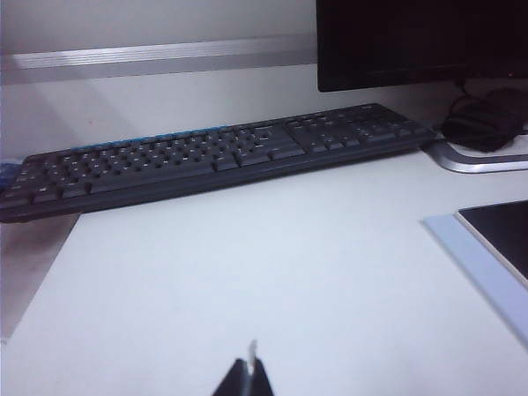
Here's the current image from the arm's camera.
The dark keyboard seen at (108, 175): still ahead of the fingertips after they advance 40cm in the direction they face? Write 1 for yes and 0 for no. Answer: 0
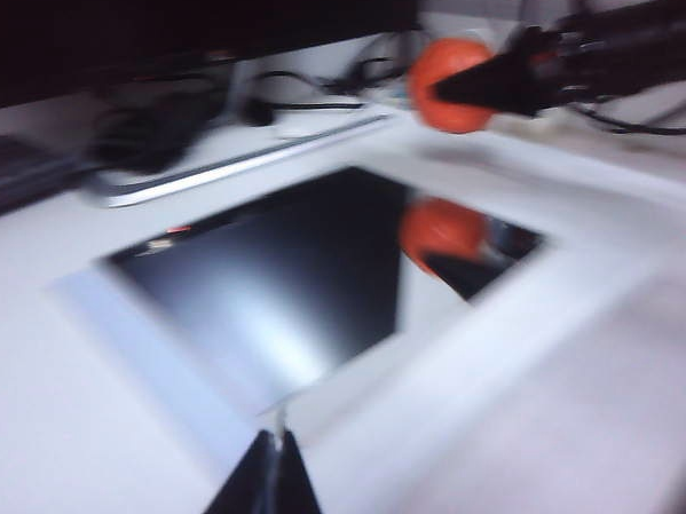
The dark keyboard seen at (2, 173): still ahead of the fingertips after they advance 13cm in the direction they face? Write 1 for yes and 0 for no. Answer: 1
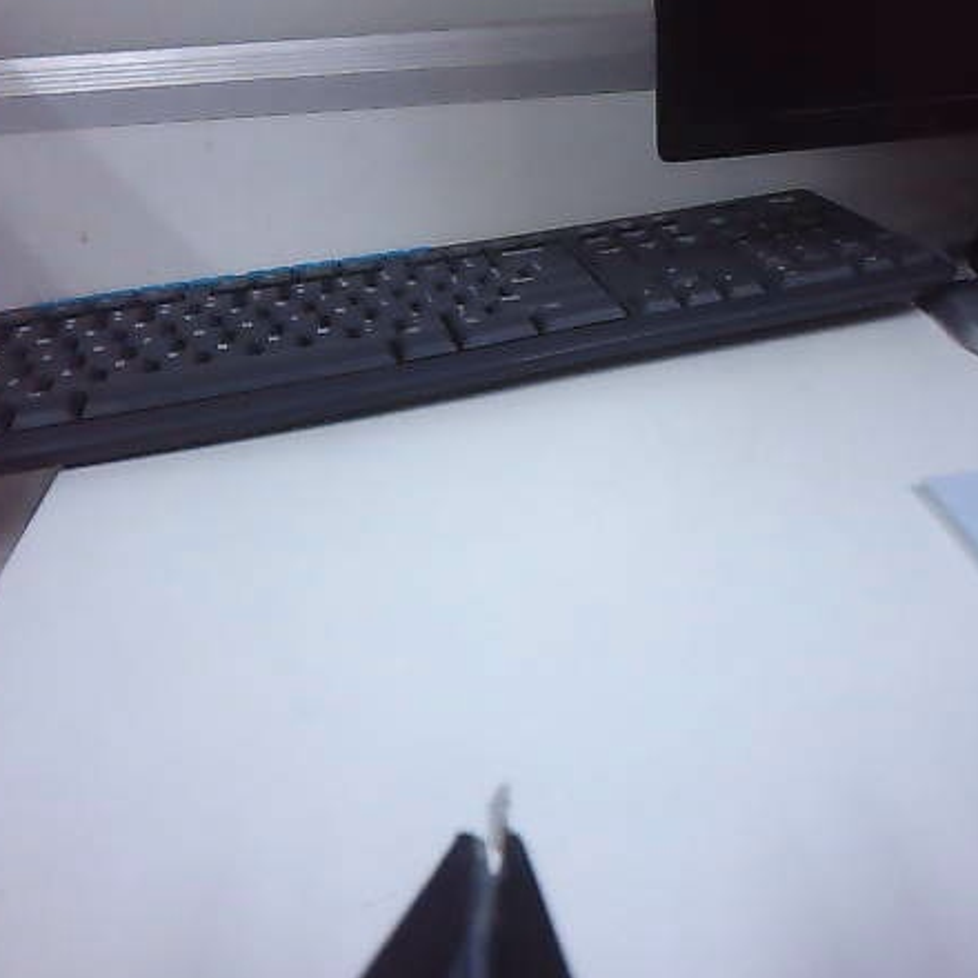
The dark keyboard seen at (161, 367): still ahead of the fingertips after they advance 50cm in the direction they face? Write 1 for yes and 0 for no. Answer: 0
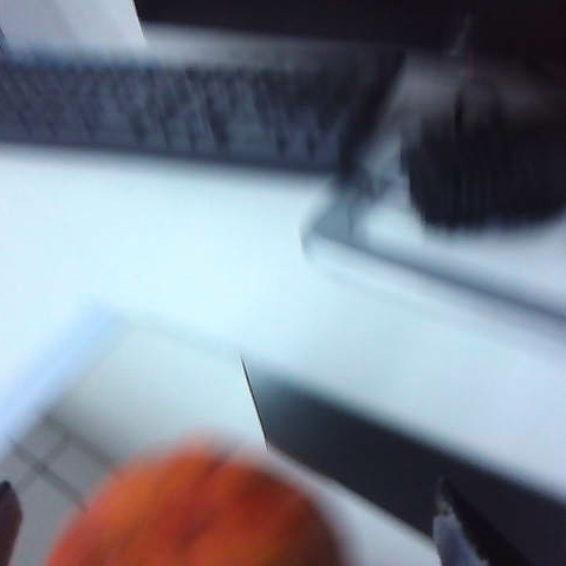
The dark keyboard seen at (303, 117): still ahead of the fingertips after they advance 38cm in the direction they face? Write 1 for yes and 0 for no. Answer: 0
